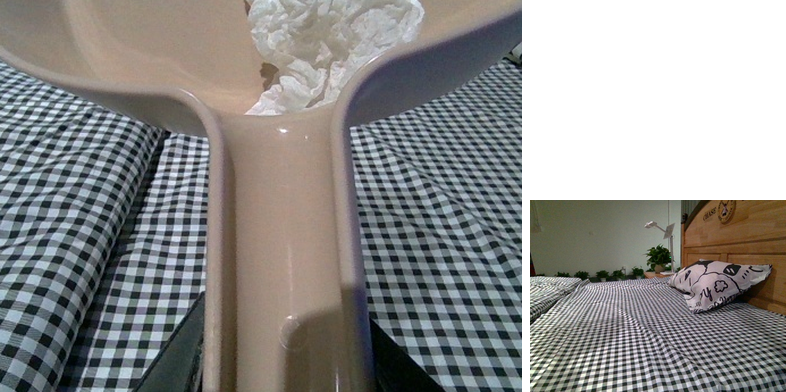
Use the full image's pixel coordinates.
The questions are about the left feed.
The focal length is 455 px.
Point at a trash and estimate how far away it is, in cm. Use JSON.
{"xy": [325, 25], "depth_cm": 14.6}
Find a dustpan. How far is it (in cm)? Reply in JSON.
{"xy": [155, 25], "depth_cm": 19.0}
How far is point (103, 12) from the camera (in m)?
0.196
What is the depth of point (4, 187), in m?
0.503
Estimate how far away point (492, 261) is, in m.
0.523
